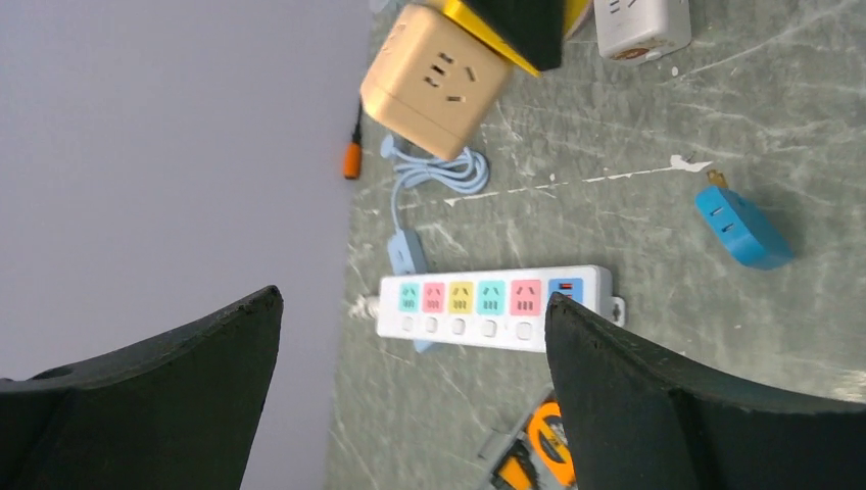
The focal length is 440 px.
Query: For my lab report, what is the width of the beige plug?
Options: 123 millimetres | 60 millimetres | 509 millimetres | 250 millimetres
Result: 60 millimetres
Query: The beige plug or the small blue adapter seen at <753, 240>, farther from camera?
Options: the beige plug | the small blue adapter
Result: the small blue adapter
